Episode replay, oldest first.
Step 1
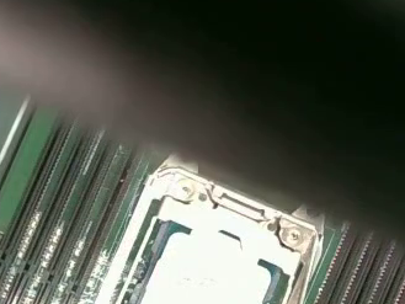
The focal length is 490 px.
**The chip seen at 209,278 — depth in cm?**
18.7 centimeters

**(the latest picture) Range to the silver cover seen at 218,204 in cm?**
19.1 centimeters

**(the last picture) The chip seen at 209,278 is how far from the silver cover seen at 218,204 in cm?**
2.8 centimeters

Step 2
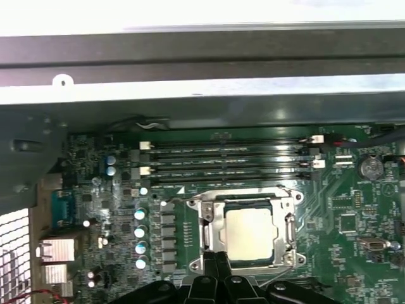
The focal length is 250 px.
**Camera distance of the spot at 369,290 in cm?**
22.1 centimeters

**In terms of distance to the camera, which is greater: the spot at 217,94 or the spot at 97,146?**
the spot at 97,146

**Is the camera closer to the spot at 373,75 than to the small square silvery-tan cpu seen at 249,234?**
yes

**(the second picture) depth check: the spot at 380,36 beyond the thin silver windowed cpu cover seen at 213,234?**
no

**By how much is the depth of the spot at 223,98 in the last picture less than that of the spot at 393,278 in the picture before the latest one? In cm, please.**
12.0 centimeters

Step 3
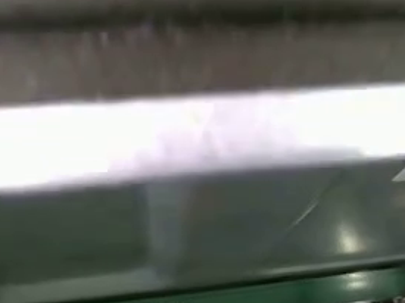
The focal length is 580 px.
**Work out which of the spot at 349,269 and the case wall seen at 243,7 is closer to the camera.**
the case wall seen at 243,7

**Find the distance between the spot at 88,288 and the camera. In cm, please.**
17.2 centimeters

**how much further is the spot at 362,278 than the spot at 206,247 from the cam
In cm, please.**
4.8 centimeters

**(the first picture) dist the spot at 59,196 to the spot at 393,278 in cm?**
13.5 centimeters

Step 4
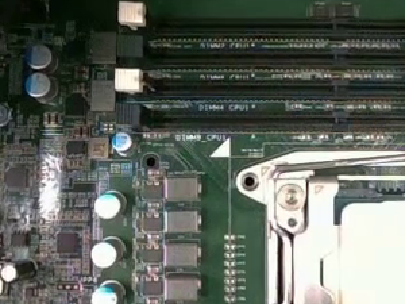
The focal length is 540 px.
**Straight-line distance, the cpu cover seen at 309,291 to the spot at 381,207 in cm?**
3.4 centimeters

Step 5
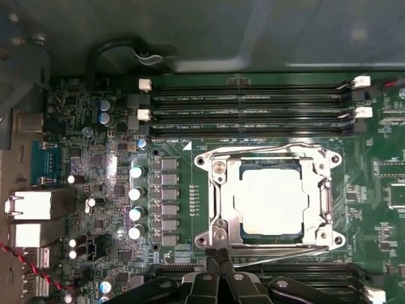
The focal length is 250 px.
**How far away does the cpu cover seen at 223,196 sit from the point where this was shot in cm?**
16.9 centimeters

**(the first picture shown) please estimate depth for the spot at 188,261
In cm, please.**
18.7 centimeters

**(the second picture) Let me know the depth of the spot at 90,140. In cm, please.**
21.6 centimeters

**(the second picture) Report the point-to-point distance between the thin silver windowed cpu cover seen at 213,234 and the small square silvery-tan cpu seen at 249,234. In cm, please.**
3.0 centimeters

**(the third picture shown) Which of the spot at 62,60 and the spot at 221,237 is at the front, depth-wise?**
the spot at 62,60

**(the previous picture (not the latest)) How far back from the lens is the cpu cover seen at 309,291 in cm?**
16.3 centimeters

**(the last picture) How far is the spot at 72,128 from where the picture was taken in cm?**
18.1 centimeters

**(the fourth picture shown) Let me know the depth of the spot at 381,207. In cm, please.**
16.1 centimeters

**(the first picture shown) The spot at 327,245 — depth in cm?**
19.6 centimeters

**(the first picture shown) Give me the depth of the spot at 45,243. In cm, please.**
19.0 centimeters

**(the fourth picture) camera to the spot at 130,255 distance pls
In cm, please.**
17.3 centimeters

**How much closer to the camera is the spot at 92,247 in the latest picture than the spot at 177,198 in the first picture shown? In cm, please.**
2.5 centimeters

